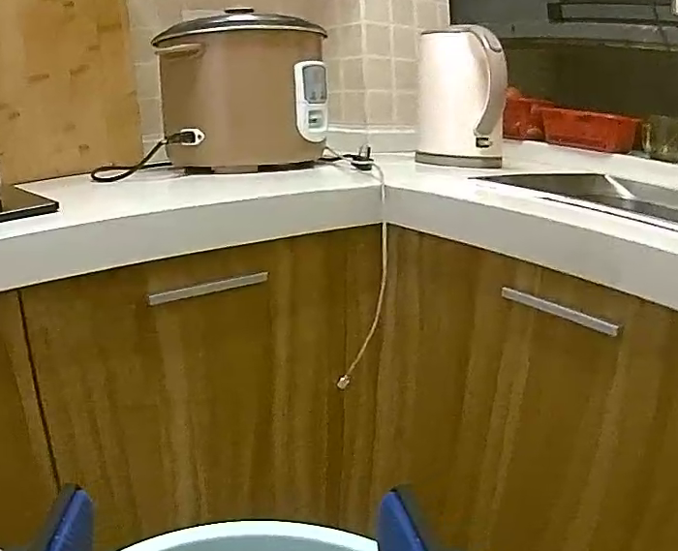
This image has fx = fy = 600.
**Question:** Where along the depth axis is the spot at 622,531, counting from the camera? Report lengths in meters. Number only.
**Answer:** 0.538

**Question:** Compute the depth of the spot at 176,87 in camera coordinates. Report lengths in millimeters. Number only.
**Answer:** 854

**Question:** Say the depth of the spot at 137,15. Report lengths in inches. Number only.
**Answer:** 41.2

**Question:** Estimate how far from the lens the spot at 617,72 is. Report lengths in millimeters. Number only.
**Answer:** 1059

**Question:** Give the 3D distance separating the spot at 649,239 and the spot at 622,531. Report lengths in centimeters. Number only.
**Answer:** 29.7

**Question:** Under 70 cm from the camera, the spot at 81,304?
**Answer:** Yep

